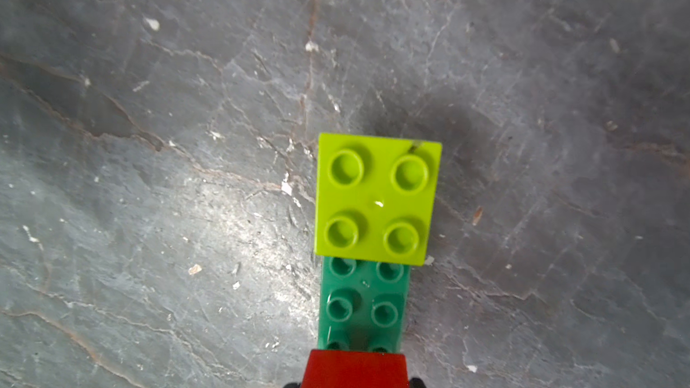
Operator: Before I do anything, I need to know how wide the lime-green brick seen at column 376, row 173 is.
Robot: 3.2 cm
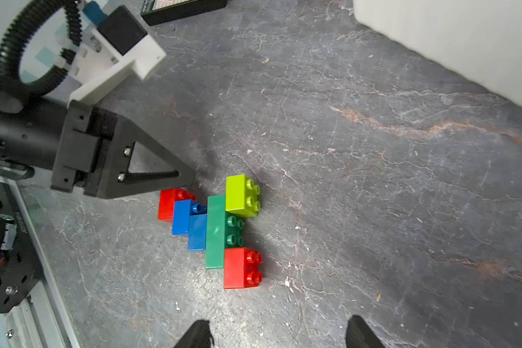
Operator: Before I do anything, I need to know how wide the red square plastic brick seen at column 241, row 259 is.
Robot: 3.0 cm
